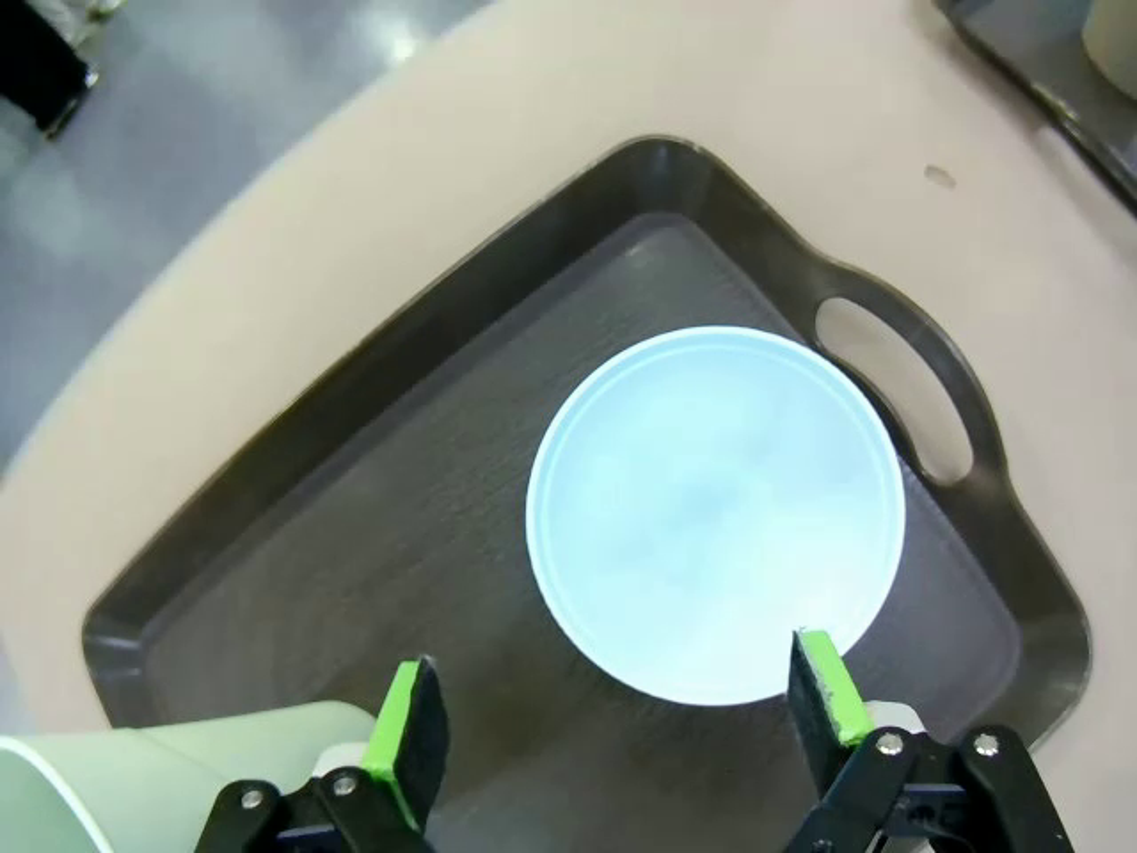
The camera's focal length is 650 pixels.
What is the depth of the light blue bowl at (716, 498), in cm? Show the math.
True span ≈ 11.3 cm
Opposite edges: (555, 615), (874, 412)
Apparent span = √((874 − 555)² + (615 − 412)²) = 378 px
Depth = focal length × true span / apparent span = 650 × 11.3 / 378 = 19.4 cm
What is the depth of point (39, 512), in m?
0.317
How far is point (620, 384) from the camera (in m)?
0.197
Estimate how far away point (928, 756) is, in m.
0.083
